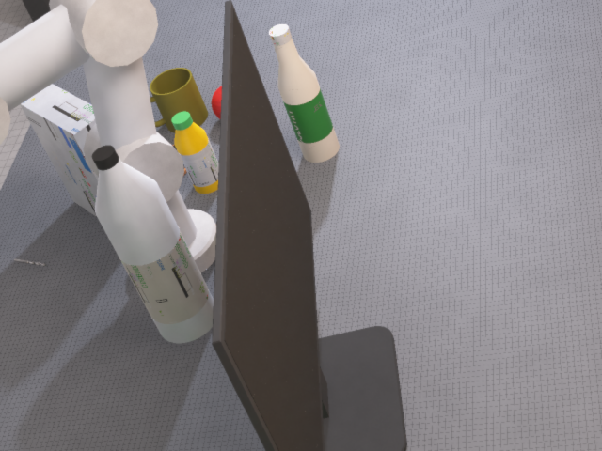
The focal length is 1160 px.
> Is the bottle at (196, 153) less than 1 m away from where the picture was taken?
No.
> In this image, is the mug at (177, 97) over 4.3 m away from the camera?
No.
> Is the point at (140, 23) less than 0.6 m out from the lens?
No.
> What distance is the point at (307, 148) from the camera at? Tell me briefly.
The distance from the camera to the point at (307, 148) is 1.81 m.
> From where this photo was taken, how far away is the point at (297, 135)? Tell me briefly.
The estimated depth of the point at (297, 135) from the camera is 1.81 m.
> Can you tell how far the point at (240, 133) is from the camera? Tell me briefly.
The point at (240, 133) sits 1.25 m from the camera.
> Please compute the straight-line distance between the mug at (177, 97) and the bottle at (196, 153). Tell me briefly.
The real-world distance between the mug at (177, 97) and the bottle at (196, 153) is approximately 0.19 m.
